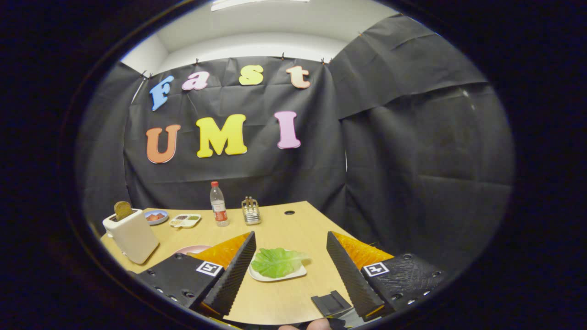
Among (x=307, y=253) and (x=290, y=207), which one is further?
(x=290, y=207)

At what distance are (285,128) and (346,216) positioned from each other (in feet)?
3.09

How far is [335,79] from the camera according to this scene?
3.377ft

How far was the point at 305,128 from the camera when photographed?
3.498 ft

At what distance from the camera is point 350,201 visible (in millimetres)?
1090

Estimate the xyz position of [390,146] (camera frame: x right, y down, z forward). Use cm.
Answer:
(49.9, -12.6, 67.6)

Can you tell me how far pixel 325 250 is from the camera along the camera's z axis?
364mm

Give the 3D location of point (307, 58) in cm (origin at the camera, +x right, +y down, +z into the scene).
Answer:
(8.9, -119.5, 103.3)

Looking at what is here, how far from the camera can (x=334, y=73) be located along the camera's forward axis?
3.316ft

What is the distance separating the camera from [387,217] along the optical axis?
70.5 centimetres

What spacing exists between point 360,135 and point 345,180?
1.443ft

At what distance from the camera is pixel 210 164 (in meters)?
0.85

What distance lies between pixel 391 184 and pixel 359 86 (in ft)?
2.46

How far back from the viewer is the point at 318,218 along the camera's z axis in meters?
0.61

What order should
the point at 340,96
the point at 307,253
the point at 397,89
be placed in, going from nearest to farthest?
the point at 307,253
the point at 397,89
the point at 340,96

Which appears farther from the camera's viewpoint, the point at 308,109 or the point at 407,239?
the point at 308,109

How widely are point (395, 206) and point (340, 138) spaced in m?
0.71

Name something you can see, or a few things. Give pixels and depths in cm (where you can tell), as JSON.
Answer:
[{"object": "brown bread slice", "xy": [123, 210]}, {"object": "cream toaster", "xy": [132, 235]}, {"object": "small white tray", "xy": [293, 274], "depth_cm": 25.3}, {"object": "crinkled green lettuce leaf", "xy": [277, 261], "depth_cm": 29.0}, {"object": "light wooden worktop", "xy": [293, 224], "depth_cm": 57.8}]
